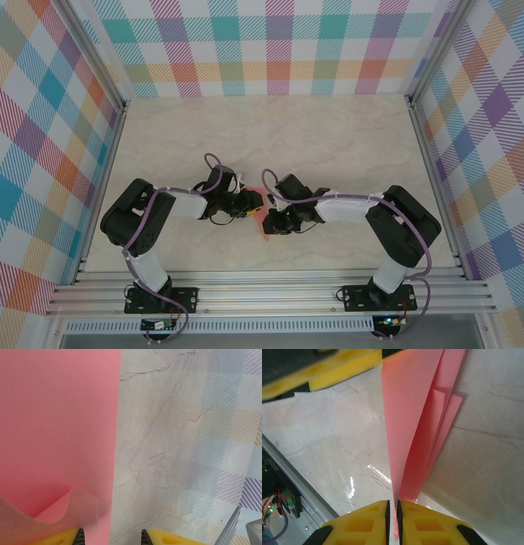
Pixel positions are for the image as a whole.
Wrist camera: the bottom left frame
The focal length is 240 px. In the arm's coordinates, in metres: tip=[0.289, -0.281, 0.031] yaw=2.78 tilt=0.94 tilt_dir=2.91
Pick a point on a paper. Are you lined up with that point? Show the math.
Paper: at (28, 414)
Spot straight below the gripper: (86, 528)
Error right in the image ≈ -0.020 m
Error up in the image ≈ 0.052 m
Image right, in the arm's axes = (cos(yaw), sin(yaw)) = (cos(2.78), sin(2.78)) = (-0.935, 0.354)
Image up, in the arm's axes = (-sin(yaw), cos(yaw)) = (-0.354, -0.935)
Move = error right · image right + error up · image up = -0.020 · (-0.935, 0.354) + 0.052 · (-0.354, -0.935) = (0.000, -0.056) m
New position = tip + move = (0.289, -0.281) + (0.000, -0.056) = (0.289, -0.337) m
Distance to move = √(0.000² + (-0.056)²) = 0.056 m
Lined up (within 0.02 m)? 0.056 ≥ 0.02, so no
